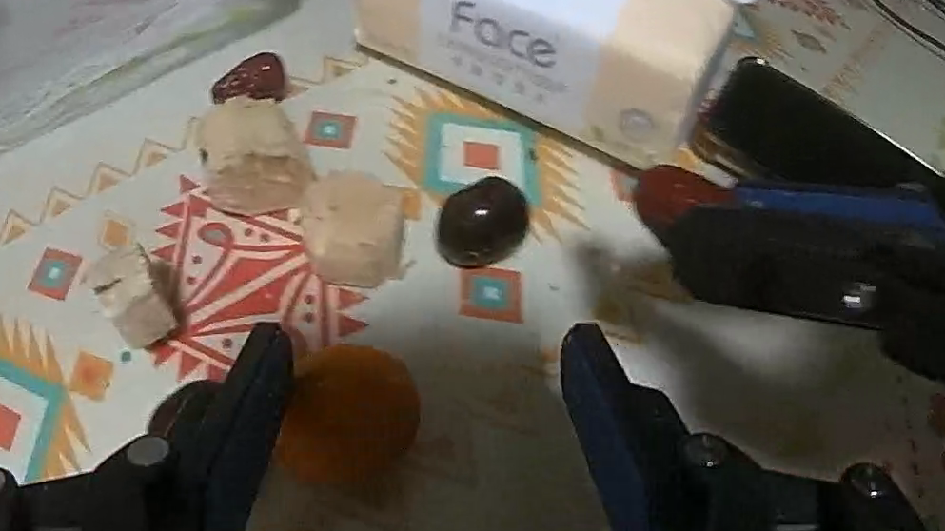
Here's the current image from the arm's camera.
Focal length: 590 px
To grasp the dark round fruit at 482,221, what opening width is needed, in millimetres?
Just about 30 millimetres.
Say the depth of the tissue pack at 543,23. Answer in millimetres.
Around 180 millimetres.
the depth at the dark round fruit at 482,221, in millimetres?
Estimated at 162 millimetres.
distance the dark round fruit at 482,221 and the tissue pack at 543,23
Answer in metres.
Around 0.068 metres.
